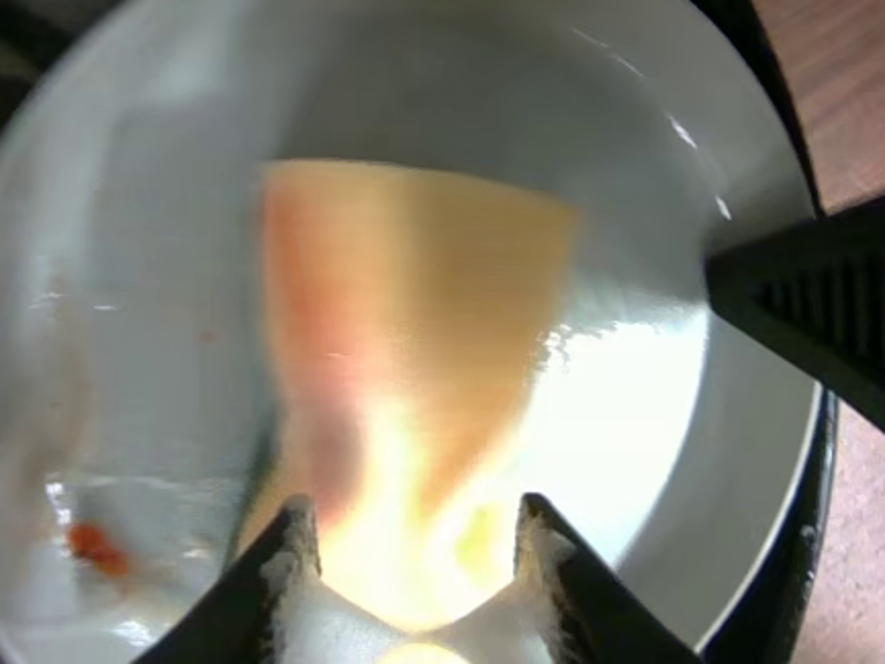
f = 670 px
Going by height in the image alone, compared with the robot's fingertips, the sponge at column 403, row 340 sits higher.
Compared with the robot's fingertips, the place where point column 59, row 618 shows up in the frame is lower.
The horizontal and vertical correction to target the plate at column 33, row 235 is 7.1 cm left and 2.9 cm up.
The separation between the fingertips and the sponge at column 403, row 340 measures 5.4 cm.
